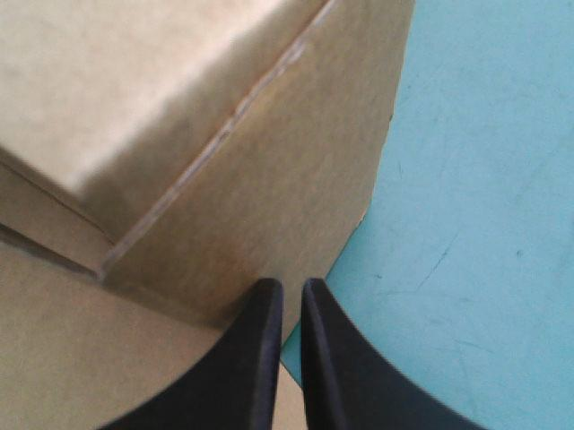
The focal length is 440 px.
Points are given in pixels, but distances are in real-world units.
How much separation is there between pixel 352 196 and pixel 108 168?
127 mm

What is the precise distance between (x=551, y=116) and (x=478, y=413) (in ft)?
0.543

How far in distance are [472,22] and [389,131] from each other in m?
0.091

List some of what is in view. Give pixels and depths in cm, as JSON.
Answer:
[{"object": "wall", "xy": [225, 179], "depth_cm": 8.0}]

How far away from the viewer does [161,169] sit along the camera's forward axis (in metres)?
0.067

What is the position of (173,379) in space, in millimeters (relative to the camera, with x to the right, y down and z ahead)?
(-58, 95, 228)

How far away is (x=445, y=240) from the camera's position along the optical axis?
0.780 feet

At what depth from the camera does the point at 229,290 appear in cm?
10.9

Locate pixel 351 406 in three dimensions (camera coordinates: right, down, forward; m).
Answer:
(0.009, 0.031, 0.065)

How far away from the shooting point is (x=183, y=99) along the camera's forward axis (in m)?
0.065

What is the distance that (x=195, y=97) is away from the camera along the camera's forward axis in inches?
2.61

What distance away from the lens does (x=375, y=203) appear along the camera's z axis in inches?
9.81

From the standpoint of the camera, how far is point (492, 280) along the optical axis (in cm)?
22.8

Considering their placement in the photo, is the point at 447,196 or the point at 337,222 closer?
the point at 337,222

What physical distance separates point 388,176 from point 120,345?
17.4cm

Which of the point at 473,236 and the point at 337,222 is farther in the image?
the point at 473,236

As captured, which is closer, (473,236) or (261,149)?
(261,149)

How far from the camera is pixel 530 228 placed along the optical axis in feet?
0.770
